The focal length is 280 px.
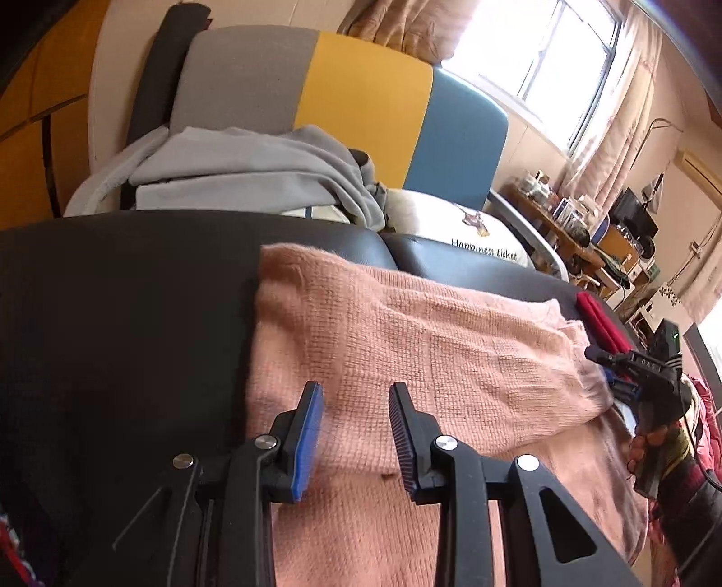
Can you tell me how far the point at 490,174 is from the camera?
0.853 metres

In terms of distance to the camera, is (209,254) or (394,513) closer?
(394,513)

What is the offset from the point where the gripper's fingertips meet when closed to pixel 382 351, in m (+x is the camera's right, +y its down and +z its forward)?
(0.018, -0.012, 0.048)

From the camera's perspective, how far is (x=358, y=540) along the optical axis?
0.372ft

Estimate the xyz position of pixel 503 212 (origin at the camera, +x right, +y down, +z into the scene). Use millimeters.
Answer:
(546, -377, 866)

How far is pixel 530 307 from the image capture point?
0.298 meters

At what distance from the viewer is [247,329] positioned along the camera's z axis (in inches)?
7.95

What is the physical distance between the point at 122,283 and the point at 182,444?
0.159m

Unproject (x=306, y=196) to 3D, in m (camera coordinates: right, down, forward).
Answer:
(-0.097, -0.240, 0.523)

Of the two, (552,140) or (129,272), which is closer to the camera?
(129,272)

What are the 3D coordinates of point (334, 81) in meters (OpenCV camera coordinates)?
(-0.055, -0.643, 0.563)

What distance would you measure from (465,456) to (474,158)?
102.3cm

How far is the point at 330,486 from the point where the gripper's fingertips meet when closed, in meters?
0.059

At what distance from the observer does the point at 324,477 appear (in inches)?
5.24

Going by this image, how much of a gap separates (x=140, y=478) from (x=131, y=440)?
1.01 inches

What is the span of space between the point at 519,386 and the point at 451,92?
0.916 metres

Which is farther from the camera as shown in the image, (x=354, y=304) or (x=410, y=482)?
(x=354, y=304)

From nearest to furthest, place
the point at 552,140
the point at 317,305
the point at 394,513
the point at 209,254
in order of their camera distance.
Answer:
the point at 394,513, the point at 317,305, the point at 209,254, the point at 552,140

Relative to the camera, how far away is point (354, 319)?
0.180 m

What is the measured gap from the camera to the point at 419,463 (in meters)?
0.072

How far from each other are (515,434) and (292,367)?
16.6cm

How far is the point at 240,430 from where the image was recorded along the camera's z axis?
15.1 centimetres

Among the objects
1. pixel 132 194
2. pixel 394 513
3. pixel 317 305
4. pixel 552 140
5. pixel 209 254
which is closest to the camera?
pixel 394 513

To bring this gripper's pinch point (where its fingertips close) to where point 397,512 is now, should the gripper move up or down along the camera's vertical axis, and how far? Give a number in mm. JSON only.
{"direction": "down", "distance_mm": 78}

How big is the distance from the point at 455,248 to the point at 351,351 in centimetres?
30.9

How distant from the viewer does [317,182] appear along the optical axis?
537 mm

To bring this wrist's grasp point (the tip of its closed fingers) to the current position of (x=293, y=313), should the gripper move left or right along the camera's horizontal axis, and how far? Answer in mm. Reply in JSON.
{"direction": "left", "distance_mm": 39}
